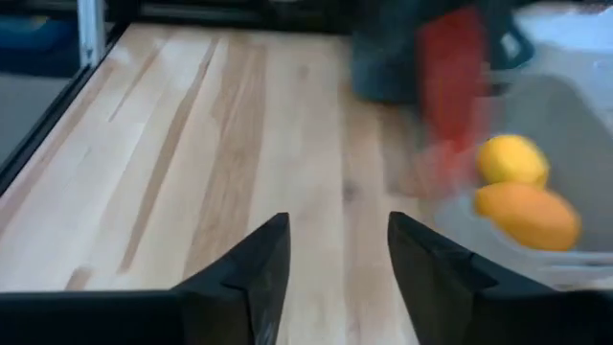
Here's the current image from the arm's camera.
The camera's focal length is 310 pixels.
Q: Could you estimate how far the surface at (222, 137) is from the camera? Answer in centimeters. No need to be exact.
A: 35cm
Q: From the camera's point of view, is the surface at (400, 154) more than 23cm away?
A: Yes
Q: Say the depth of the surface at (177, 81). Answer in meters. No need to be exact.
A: 0.40m
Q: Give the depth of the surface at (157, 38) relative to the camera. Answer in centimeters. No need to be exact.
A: 46cm
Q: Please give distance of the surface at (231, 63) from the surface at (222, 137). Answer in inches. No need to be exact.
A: 6in
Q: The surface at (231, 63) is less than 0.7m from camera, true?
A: Yes
